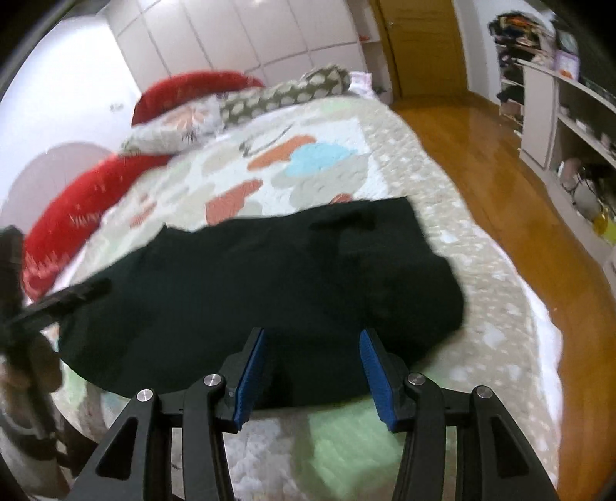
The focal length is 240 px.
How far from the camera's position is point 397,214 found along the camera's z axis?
0.497 ft

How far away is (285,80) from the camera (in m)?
1.570

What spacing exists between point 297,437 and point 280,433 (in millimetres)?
11

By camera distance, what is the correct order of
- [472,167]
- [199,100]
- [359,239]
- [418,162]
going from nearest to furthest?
[359,239] → [418,162] → [199,100] → [472,167]

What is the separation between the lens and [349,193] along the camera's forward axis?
227 mm

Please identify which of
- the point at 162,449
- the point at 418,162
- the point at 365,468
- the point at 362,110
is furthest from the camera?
the point at 362,110

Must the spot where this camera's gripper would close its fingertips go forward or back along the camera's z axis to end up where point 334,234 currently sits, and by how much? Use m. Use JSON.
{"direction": "forward", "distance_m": 0.023}

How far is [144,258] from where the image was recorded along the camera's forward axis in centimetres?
24.2

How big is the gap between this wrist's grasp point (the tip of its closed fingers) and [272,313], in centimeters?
2.9

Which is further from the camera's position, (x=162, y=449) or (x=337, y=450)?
(x=337, y=450)

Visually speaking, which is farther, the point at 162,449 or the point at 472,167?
the point at 472,167

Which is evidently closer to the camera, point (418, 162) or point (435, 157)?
point (418, 162)

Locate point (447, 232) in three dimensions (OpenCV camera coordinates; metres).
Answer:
(0.117, -0.035, 0.175)

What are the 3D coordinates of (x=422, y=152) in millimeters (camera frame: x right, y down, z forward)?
(158, -169, 274)

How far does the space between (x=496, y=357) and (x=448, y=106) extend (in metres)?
2.679

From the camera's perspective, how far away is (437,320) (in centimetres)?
10.8

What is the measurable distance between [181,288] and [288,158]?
9.23 inches

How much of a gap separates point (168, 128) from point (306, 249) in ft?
2.702

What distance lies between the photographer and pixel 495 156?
3.367 feet

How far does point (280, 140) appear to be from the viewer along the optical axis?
0.383m

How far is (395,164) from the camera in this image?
0.800 ft

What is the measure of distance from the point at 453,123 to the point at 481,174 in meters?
0.830

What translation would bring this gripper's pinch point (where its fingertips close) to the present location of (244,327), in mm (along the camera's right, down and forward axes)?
(-42, -2, 13)

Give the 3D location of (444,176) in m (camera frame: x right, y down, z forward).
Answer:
(0.162, -0.117, 0.235)

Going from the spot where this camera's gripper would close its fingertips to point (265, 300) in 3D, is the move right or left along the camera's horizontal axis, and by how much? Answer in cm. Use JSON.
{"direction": "left", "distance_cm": 2.9}

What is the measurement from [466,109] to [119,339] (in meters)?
2.821

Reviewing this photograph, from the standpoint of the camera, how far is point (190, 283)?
7.45 inches
